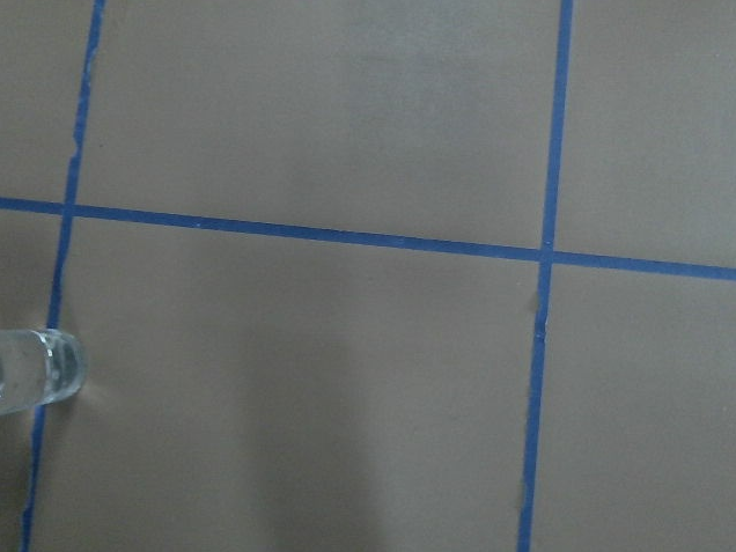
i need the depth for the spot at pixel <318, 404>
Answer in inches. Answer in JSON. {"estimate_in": 17.9}
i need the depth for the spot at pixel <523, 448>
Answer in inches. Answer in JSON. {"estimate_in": 17.5}
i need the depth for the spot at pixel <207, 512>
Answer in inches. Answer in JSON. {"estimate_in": 17.8}
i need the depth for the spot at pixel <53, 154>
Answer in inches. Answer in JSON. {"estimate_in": 18.8}
